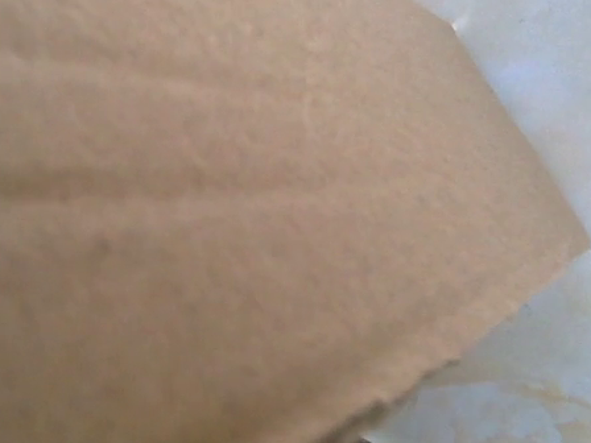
Looking through the camera, pixel (509,20) is about 11.5 centimetres away.
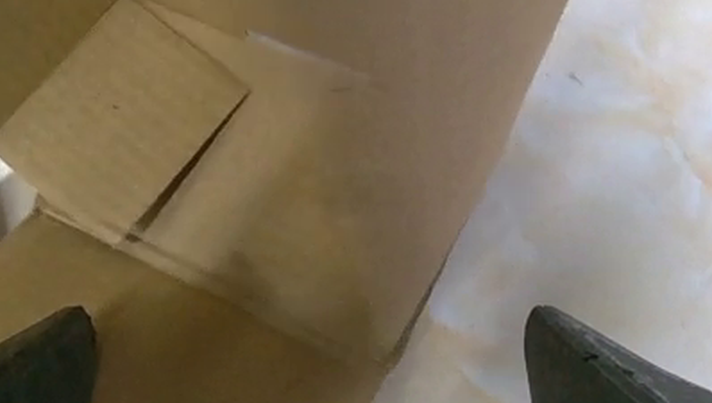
Looking through the camera, pixel (392,292) is about 16.4 centimetres away.
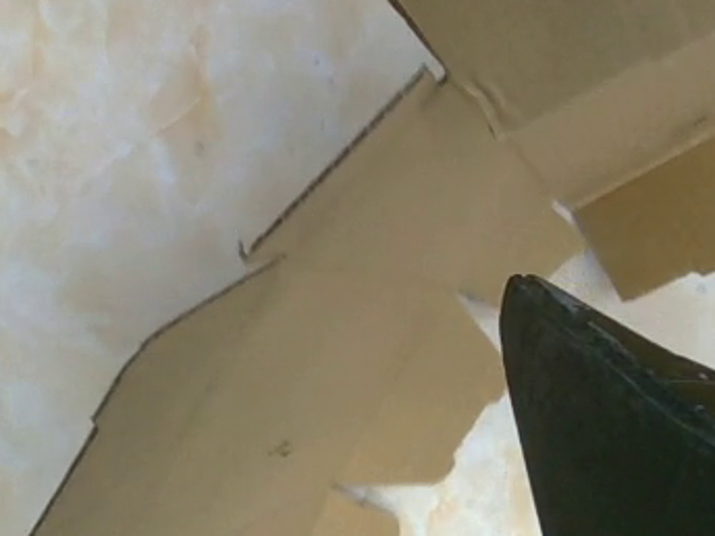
Looking through the camera, pixel (680,534) is about 9.7 centimetres away.
